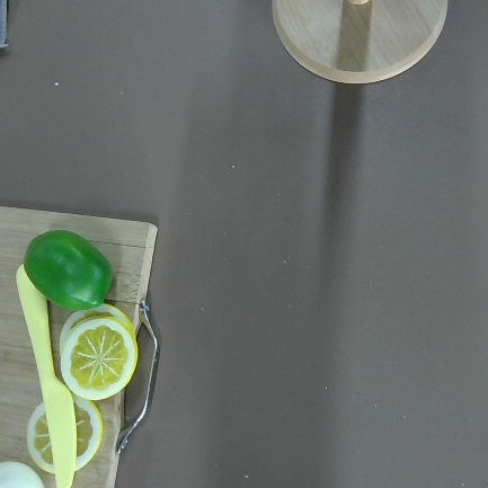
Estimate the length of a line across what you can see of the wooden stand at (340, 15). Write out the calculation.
Physical size ~ 14.7 cm
Edge pixels: (273, 15), (445, 15)
Size in pixels = 445 - 273 = 172 px
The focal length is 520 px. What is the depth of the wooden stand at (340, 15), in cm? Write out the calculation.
Depth = focal length * physical size / size in pixels = 520 * 14.7 / 172 = 44.4 cm
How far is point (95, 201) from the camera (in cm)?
44.5
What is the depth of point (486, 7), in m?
0.450
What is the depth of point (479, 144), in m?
0.427
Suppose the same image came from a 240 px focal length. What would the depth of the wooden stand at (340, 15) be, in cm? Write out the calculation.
Depth = focal length * physical size / size in pixels = 240 * 14.7 / 172 = 20.5 cm
